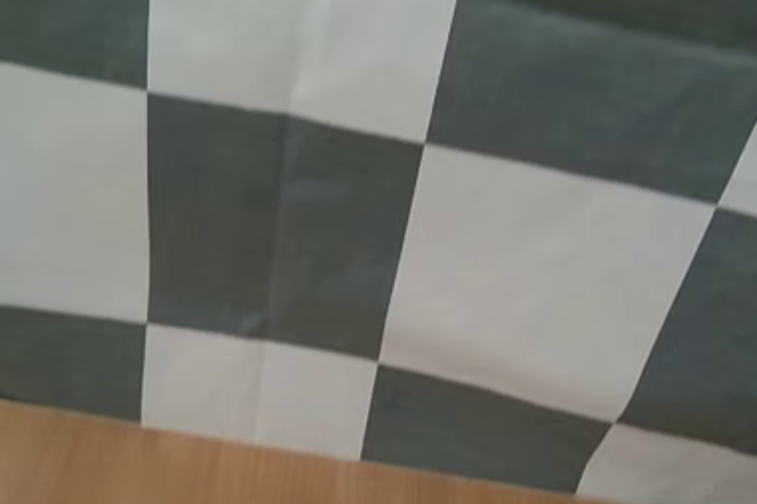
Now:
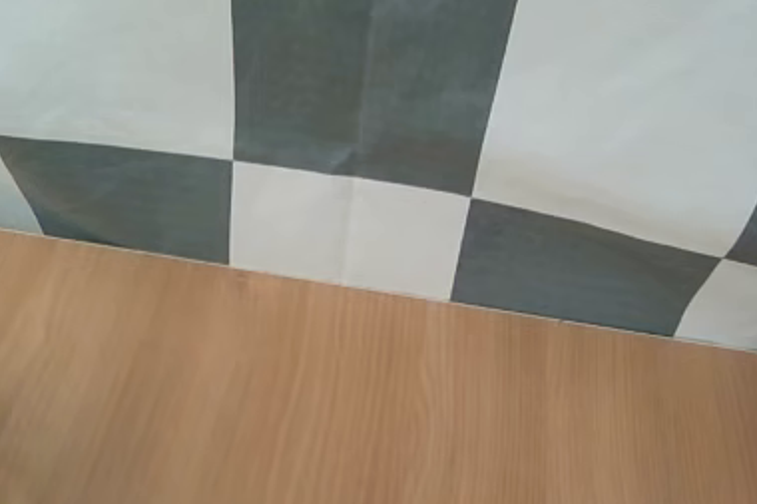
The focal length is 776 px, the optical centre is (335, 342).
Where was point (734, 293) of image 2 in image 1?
[627, 454]
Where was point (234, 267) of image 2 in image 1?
[145, 426]
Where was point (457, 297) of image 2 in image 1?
[367, 456]
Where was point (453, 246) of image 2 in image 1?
[361, 407]
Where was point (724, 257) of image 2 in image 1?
[615, 422]
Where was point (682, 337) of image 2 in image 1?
[583, 495]
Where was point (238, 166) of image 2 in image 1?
[152, 329]
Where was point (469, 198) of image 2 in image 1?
[376, 363]
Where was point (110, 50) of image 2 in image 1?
[27, 219]
